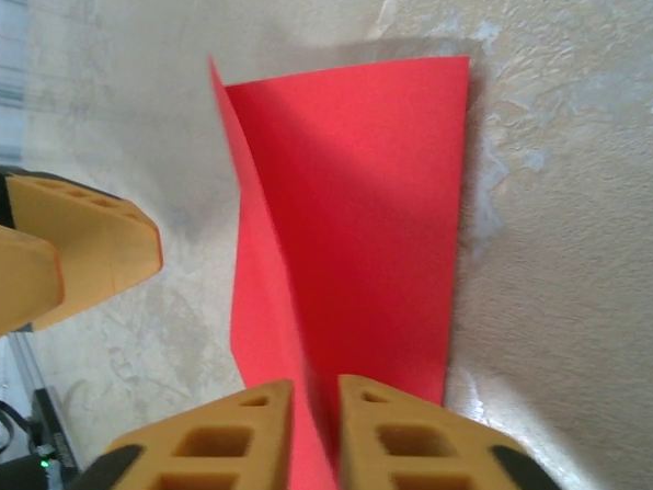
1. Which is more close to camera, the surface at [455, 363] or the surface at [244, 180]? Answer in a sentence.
The nearer to the camera, of the surface at [455, 363] and the surface at [244, 180], is the surface at [455, 363].
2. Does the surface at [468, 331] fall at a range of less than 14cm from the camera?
yes
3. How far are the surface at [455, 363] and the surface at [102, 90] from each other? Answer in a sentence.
The surface at [102, 90] lies at a distance from the surface at [455, 363] of about 28.6cm.
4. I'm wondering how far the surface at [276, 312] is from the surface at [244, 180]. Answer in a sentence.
A straight line from the surface at [244, 180] to the surface at [276, 312] would be 5.1cm long.
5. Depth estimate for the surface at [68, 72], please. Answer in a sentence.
From the viewpoint of this photo, the surface at [68, 72] is 33.9cm away.
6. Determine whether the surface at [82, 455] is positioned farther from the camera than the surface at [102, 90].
yes
